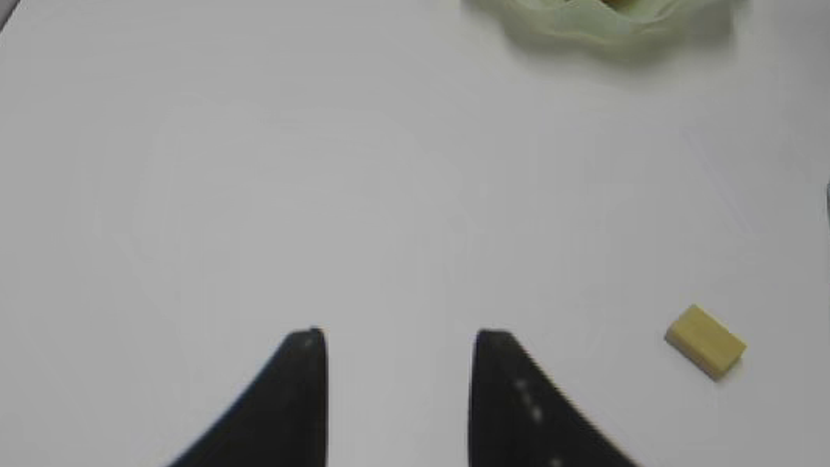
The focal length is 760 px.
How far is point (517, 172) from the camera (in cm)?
46.8
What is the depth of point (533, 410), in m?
0.09
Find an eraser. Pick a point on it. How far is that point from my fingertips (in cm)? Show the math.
Where the fingertips would meet: at (397, 407), depth ≈ 12.0 cm
Eraser: at (696, 333), depth ≈ 38.4 cm
Ahead = object depth - fingertip depth = 38.4 - 12.0 = 26.4 cm
Right of the fingertips ≈ 15.5 cm
Down from the fingertips ≈ 4.0 cm
Distance = √(ahead² + right² + down²) = √(26.4² + 15.5² + 4.0²) = 30.9 cm
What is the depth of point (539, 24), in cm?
53.0
